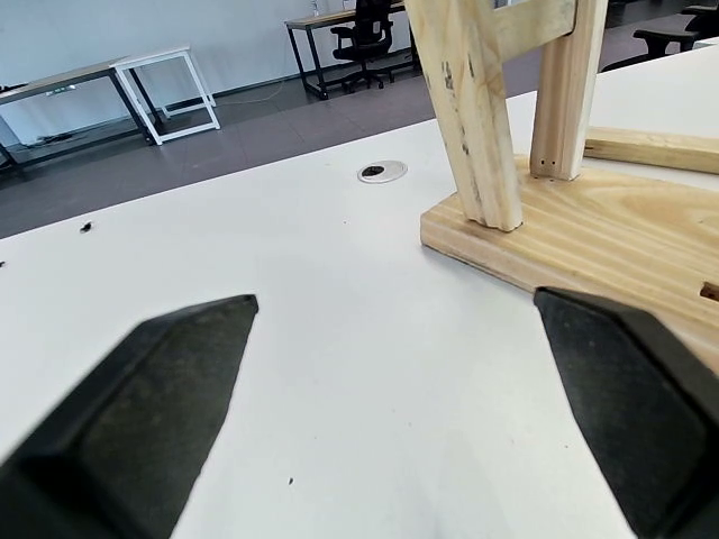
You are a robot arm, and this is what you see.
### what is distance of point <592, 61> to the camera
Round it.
Its depth is about 23 centimeters.

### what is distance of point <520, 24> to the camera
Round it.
Its depth is about 19 centimeters.

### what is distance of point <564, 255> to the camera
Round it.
Its depth is about 21 centimeters.

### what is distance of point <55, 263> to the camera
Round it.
Its depth is about 35 centimeters.

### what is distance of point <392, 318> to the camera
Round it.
Its depth is about 23 centimeters.

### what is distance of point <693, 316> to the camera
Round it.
Its depth is about 17 centimeters.

